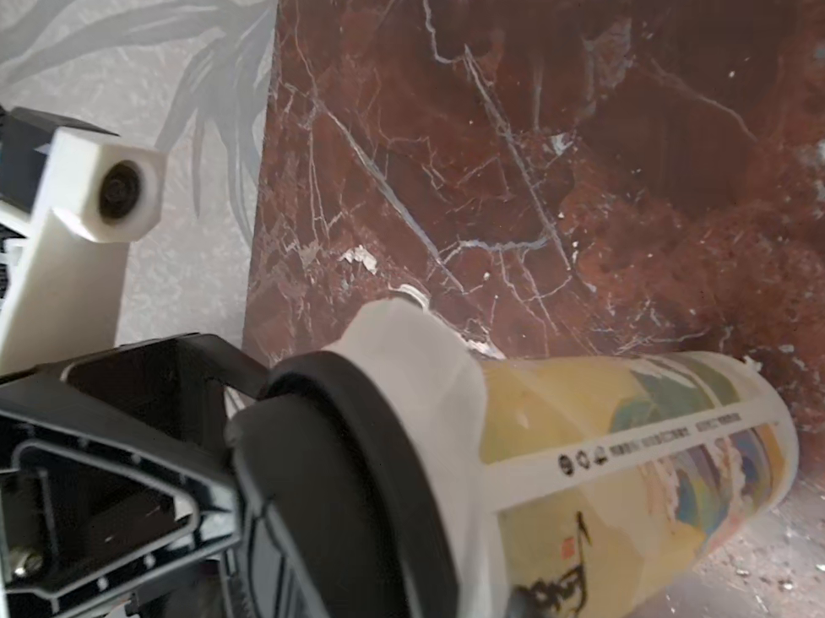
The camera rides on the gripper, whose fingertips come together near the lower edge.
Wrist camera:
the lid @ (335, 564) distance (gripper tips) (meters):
0.008
